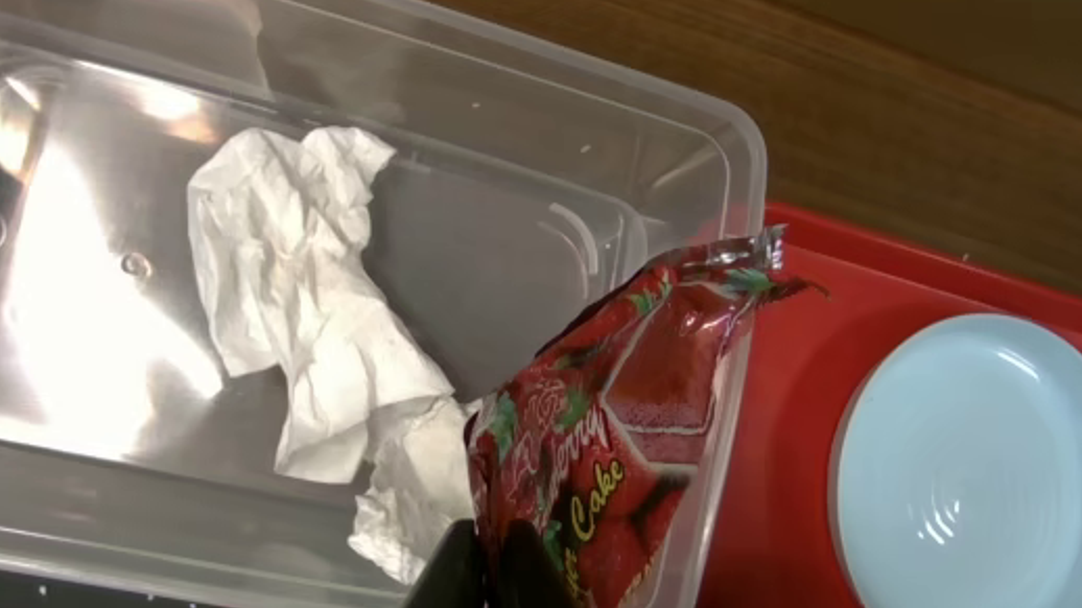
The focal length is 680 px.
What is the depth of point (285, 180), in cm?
26.2
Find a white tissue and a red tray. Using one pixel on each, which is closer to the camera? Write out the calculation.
White tissue: pixel (303, 320), depth ≈ 25.4 cm
Red tray: pixel (778, 606), depth ≈ 32.3 cm
Compare the depths: 25.4 < 32.3
Closer to the camera: white tissue
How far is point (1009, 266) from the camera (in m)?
0.376
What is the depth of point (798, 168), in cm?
35.6
